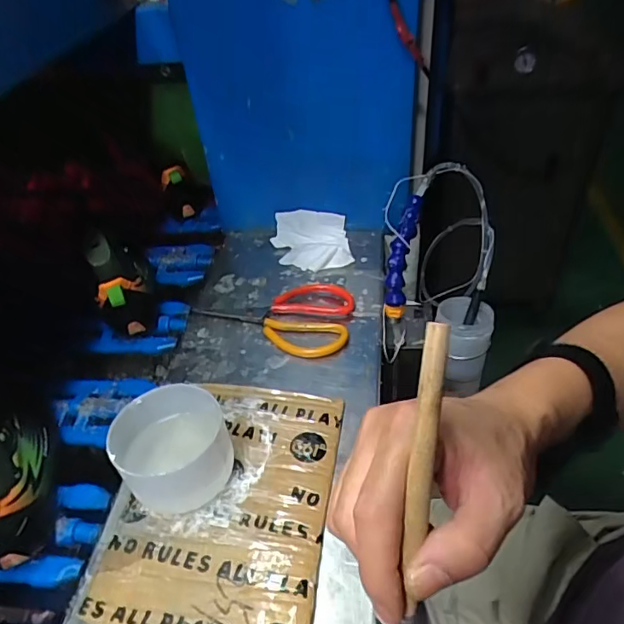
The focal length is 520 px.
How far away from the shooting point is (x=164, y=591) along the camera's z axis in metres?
0.397

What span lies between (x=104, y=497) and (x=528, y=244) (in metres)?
1.242

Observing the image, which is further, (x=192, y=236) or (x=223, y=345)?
(x=192, y=236)

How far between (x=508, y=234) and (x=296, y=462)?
1065 millimetres

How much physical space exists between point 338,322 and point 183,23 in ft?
1.310

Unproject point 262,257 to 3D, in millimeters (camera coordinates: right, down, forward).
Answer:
(-73, -80, 757)

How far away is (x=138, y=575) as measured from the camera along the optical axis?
40.9cm

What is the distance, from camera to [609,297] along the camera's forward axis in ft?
5.575

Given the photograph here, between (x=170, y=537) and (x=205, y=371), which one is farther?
(x=205, y=371)

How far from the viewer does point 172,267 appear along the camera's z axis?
0.811 m

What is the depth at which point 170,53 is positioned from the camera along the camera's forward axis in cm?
64.0

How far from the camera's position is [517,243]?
1379 mm

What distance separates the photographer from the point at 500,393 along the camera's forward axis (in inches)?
11.29

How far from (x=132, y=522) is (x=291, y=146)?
546 millimetres

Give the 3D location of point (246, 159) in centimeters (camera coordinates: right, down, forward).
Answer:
(-10.0, -23.3, 79.0)

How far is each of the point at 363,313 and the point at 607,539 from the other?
33.7cm

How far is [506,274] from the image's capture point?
1463 mm

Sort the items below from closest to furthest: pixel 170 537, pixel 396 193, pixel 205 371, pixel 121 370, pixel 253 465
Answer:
1. pixel 170 537
2. pixel 253 465
3. pixel 205 371
4. pixel 396 193
5. pixel 121 370

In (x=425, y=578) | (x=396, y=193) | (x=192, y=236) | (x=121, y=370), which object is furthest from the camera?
(x=192, y=236)

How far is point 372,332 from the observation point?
0.614 meters

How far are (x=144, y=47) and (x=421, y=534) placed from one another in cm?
67.4

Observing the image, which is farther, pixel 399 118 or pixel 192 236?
pixel 192 236

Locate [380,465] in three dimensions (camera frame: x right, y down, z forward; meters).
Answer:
(0.030, 0.067, 0.224)
